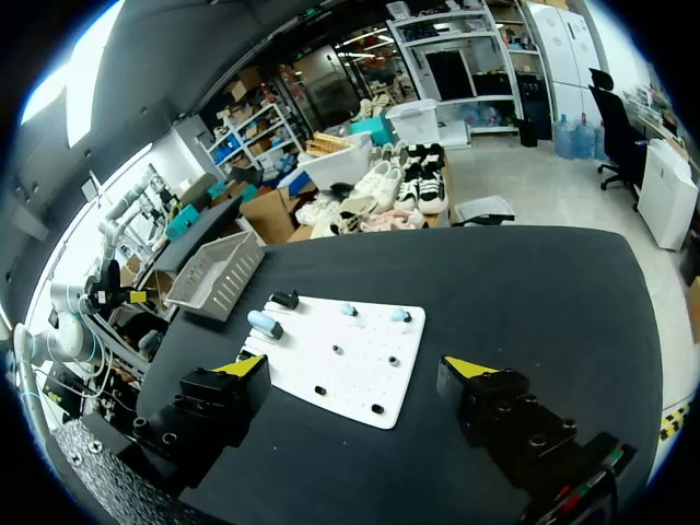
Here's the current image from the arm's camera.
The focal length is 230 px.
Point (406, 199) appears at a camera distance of 0.841 m.
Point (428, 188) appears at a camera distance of 0.797 m.
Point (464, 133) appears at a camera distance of 1.124 m.
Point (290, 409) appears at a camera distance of 0.272 m.
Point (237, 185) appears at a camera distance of 3.142 m.
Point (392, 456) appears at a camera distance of 0.188 m.
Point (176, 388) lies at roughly 0.386 m from the camera.
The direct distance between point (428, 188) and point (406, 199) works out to 0.096 m.
